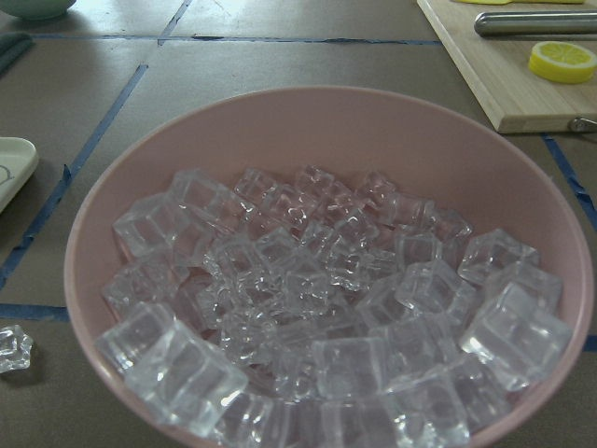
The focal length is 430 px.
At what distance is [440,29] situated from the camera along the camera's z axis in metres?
0.512

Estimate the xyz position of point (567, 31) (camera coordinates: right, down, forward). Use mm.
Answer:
(297, -216, 477)

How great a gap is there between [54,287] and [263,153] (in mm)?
155

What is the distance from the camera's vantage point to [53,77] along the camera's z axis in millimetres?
465

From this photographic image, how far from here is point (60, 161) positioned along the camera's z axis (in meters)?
0.360

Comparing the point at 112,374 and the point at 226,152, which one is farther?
the point at 226,152

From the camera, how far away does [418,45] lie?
1.685 feet

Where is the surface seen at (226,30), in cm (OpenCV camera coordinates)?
(-9.2, -24.8, 54.9)

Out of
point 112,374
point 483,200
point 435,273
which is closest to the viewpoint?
point 112,374

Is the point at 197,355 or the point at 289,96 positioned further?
the point at 289,96

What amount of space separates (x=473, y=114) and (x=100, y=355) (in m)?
0.380

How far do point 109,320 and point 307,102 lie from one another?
0.494 feet

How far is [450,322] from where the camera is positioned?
177 mm

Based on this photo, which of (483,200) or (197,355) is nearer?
(197,355)

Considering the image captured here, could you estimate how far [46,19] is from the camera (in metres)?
0.580

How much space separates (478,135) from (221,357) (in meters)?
0.159

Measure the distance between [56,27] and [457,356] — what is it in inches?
24.73

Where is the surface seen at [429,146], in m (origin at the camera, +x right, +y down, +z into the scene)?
(0.070, -0.043, 0.232)

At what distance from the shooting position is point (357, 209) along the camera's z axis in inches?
9.47

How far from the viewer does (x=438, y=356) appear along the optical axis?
0.163m

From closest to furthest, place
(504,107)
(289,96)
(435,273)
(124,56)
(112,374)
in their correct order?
(112,374)
(435,273)
(289,96)
(504,107)
(124,56)

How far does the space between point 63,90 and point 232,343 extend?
0.387 metres

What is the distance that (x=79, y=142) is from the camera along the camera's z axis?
380 mm
